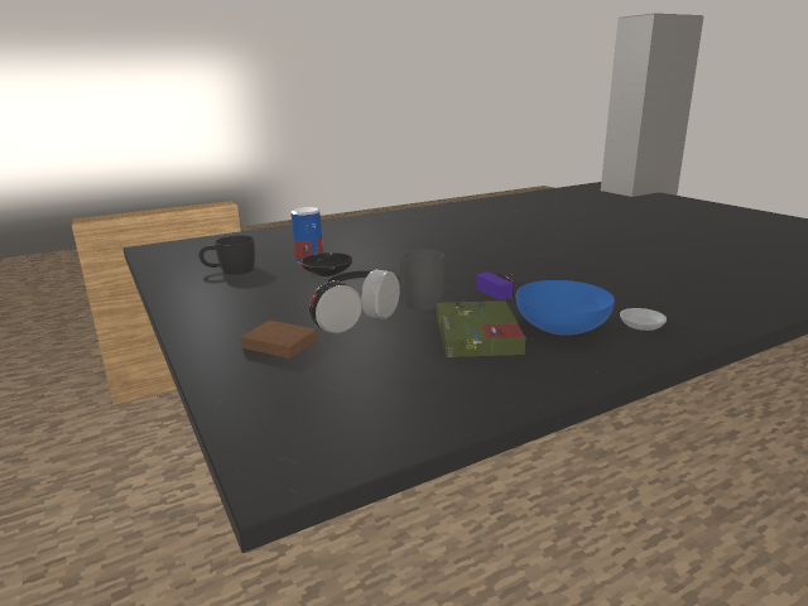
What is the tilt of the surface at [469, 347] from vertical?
0°.
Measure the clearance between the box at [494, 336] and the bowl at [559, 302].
1.2 cm.
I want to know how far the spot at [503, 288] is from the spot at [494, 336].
23.5 cm.
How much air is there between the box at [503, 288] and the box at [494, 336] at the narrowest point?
7.7 cm.
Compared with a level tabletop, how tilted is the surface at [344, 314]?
90°.
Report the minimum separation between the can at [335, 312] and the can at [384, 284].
0.7 cm.
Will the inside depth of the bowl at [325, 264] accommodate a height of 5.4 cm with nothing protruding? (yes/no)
No.
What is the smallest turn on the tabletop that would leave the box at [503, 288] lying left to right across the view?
62°.
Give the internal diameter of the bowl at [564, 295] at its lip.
15.3 cm.
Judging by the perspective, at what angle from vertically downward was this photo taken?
69°.
